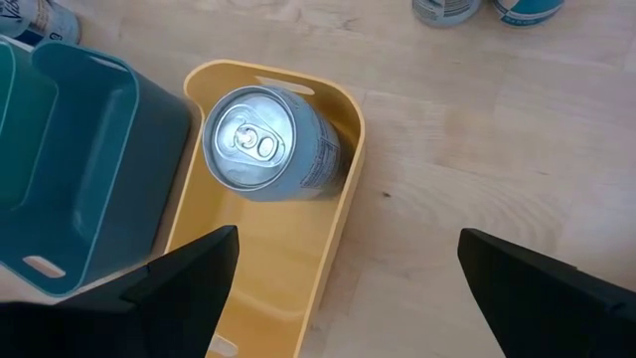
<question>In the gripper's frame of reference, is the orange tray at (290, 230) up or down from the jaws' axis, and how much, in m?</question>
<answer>Down: 0.085 metres</answer>
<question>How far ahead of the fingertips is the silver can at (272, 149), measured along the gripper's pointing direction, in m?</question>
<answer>Approximately 0.061 metres</answer>
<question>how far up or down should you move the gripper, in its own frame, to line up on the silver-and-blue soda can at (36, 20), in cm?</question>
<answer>Up: 9.6 centimetres</answer>
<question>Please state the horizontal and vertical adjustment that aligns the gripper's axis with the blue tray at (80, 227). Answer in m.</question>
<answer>Left: 0.277 metres / down: 0.118 metres</answer>
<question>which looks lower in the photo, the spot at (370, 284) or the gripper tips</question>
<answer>The spot at (370, 284)</answer>
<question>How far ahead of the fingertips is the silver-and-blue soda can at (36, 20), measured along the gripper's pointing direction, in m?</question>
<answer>Approximately 0.281 metres</answer>
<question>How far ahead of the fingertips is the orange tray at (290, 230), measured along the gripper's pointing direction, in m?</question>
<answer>Approximately 0.157 metres</answer>
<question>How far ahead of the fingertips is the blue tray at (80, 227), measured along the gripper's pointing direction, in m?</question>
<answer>Approximately 0.220 metres</answer>
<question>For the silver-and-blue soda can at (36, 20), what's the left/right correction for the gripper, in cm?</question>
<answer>Left: 31.1 centimetres</answer>
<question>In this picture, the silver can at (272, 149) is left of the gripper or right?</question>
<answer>Left</answer>
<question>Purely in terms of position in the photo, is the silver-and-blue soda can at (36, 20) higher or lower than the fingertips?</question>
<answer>Higher</answer>
